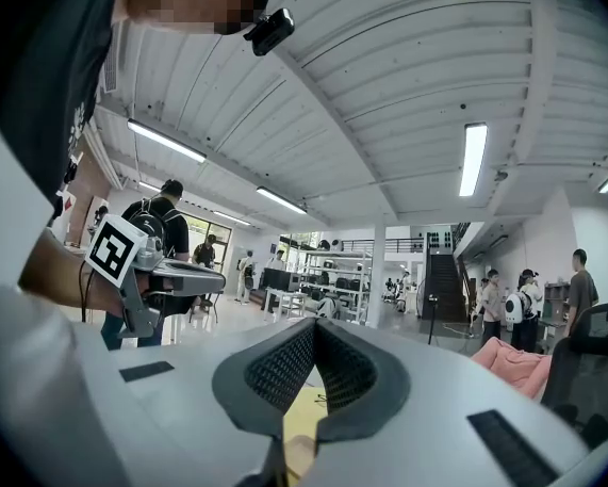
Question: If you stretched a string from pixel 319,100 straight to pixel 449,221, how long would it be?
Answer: 10.7 ft

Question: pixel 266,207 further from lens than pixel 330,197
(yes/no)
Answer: yes

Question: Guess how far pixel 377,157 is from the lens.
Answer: 6.2 ft

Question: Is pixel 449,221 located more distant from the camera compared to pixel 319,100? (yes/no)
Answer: yes

